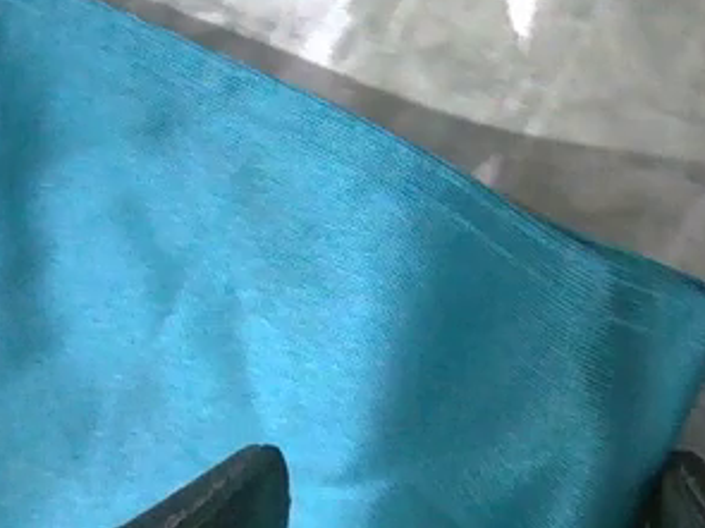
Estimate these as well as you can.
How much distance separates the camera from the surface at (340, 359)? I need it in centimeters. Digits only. 17.0
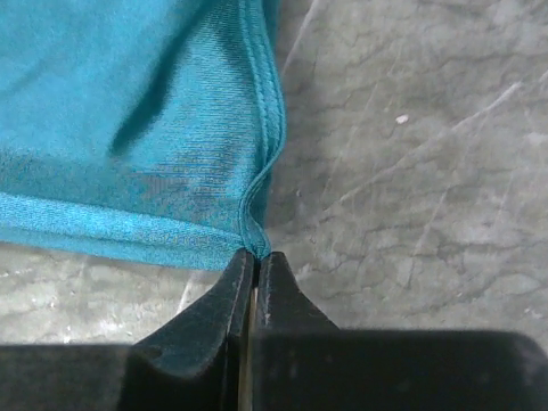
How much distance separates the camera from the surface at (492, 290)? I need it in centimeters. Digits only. 18.4
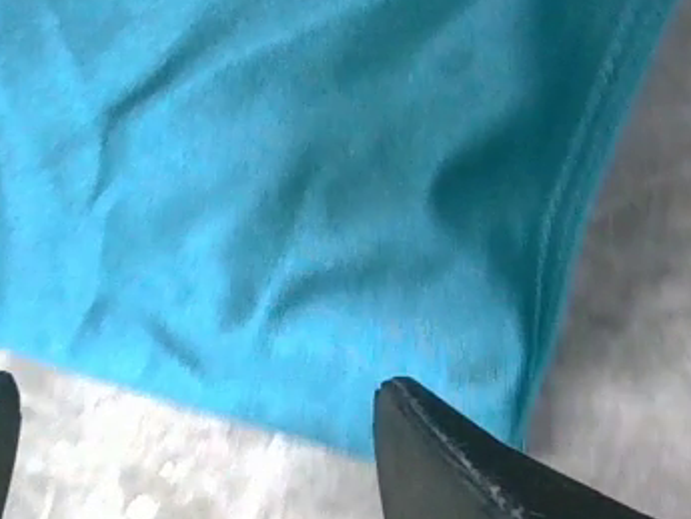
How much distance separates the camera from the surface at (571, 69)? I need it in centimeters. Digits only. 18.0
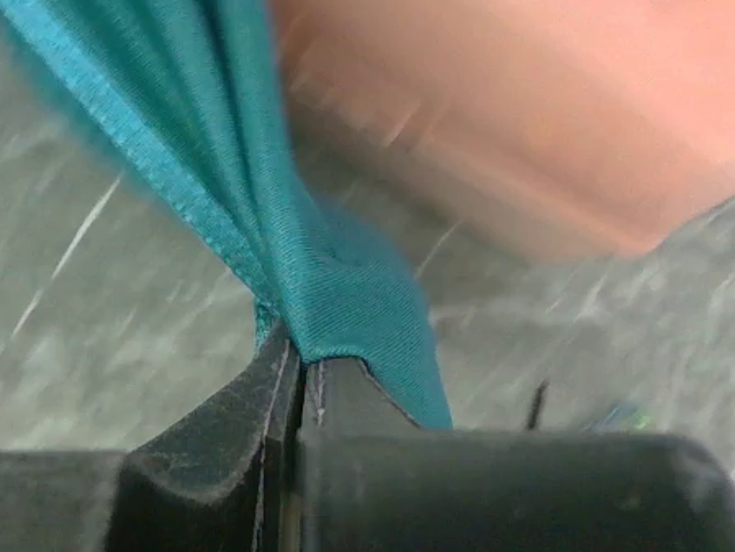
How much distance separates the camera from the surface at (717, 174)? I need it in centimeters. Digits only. 36.0
